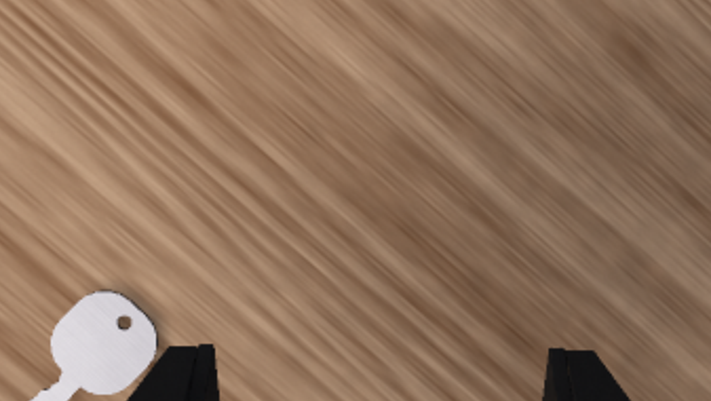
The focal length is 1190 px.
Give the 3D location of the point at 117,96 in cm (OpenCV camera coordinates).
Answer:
(-6.3, -2.8, 31.9)

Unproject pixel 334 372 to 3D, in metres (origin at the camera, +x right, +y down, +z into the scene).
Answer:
(-0.006, 0.047, 0.325)

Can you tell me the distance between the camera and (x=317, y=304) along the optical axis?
324mm

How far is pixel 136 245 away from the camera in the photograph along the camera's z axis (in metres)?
0.320

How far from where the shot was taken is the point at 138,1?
1.045 feet

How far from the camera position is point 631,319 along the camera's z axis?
1.087ft

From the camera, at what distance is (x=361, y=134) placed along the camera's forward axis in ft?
1.063

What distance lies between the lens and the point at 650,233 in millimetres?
331

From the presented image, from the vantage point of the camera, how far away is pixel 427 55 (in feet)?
1.066

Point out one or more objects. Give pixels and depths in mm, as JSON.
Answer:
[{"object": "key", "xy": [93, 353], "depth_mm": 316}]

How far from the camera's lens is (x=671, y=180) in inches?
13.04
